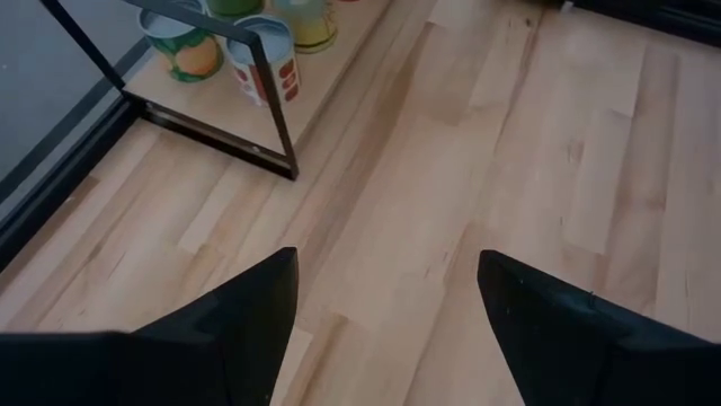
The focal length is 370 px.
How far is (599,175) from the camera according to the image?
39.9 cm

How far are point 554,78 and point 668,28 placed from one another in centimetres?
19.7

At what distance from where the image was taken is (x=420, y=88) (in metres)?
0.45

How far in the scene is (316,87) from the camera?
386 mm

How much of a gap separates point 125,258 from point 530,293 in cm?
37.7

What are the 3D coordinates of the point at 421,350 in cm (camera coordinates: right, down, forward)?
(5.2, 12.7, 32.1)

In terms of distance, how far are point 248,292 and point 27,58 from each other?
2.19m

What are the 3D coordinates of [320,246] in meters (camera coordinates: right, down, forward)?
(-0.041, 0.039, 0.357)

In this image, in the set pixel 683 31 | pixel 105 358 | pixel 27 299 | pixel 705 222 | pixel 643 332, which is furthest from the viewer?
pixel 683 31

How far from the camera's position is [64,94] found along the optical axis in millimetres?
1520

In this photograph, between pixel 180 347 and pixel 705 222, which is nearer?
pixel 180 347

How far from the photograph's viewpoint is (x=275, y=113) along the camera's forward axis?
29.0cm

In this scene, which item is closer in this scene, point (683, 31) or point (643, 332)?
point (643, 332)

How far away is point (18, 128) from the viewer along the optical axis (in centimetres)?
144.4

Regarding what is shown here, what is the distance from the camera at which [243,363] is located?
6.7 cm

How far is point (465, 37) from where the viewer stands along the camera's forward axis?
0.48 meters

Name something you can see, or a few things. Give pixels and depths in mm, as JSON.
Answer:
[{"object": "shelf", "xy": [337, 51], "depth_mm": 409}]

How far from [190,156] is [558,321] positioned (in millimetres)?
404
